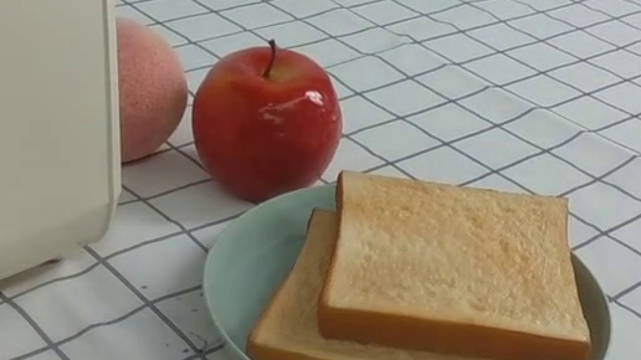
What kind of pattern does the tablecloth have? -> Dark grid lines on white
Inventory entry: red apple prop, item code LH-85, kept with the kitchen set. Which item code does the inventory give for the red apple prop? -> The item code for the red apple prop is LH-85.
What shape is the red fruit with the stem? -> Round
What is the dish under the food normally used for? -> Serving or holding food
Can you measure the plate at column 239, row 282 to the spot at pixel column 190, row 58? -> 10.8in.
